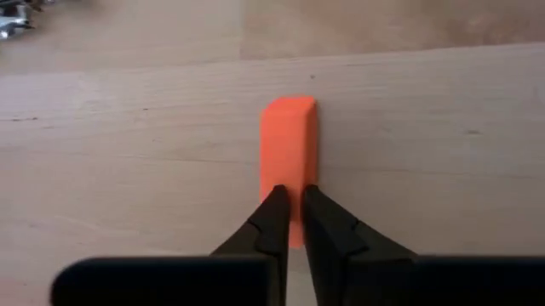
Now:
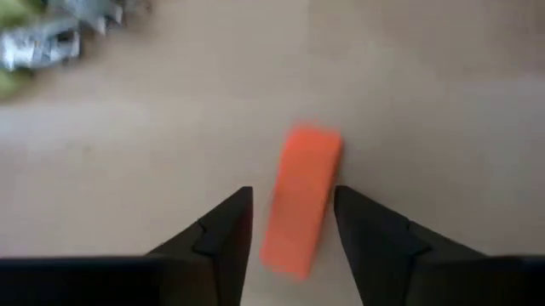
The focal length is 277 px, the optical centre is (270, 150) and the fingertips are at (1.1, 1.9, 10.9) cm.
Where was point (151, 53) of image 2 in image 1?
[100, 27]
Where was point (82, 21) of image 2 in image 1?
out of view
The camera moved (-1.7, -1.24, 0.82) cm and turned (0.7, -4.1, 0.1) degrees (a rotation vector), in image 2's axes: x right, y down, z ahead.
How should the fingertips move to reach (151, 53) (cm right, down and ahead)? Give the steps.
In image 1: (100, 27)
Lens distortion: small
Without the rotation = (100, 27) rotated by (-0.7, 4.1, -0.1) degrees = (127, 36)
Shift in x = 127 − 151 = -24 px
Pixels from centre = 127 − 270 = -143 px
Depth = (focal length × move right − pixels from centre × move ahead) / shift = (277 × (-1.7) − (-143) × 0.82) / (-24) = (-470.9 − (-117.26)) / (-24) = -353.64 / (-24) = 14.7 cm
Right of the camera ≈ -6.5 cm
Down from the camera ≈ -5.3 cm
From the fingertips = (right, down, depth) − fingertips = (-6.5, -5.3, 14.7) − (1.1, 1.9, 10.9) = (-7.6, -7.2, 3.8) cm
Would closing now pinch that exact spot? no
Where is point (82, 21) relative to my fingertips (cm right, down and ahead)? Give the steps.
In image 1: out of view, so can't triangulate
Depth by eye ≈ 15.5 cm
Right of the camera ≈ -10.7 cm
Down from the camera ≈ -7.3 cm
From the fingertips = (right, down, depth) − fingertips = (-10.7, -7.3, 15.5) − (1.1, 1.9, 10.9) = (-11.8, -9.2, 4.6) cm
Would closing now pinch that exact spot? no
